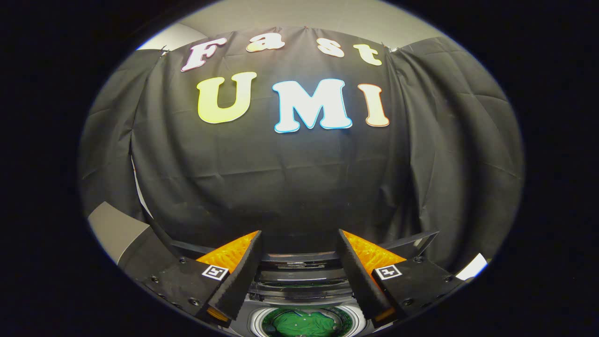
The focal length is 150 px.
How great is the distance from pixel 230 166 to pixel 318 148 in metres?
0.431

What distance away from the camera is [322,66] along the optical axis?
628mm

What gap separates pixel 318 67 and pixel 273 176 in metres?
0.717

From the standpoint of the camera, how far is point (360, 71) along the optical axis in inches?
26.16

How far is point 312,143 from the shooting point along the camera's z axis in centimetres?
70.0

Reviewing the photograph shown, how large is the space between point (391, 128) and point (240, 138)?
82.4 centimetres

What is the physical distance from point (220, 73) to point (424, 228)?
1.452m

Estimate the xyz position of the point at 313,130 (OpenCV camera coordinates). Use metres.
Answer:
(0.048, -0.236, 0.689)

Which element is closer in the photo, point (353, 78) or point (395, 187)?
point (353, 78)

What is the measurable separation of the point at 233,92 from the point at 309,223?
88.8 cm

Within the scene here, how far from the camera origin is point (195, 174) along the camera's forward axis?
64.1 centimetres

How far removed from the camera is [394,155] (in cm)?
77.1

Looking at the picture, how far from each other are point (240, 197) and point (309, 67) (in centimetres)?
85.9

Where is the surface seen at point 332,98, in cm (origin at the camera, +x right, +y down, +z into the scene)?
(14.4, -42.7, 65.8)

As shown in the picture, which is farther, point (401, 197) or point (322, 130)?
point (401, 197)

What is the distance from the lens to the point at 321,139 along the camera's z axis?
70.1 centimetres

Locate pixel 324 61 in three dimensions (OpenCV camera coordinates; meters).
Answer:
(0.118, -0.729, 0.623)

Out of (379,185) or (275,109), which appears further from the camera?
(379,185)

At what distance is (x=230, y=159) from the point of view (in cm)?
66.8

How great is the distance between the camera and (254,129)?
0.663 meters

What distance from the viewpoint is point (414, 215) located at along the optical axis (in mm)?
654
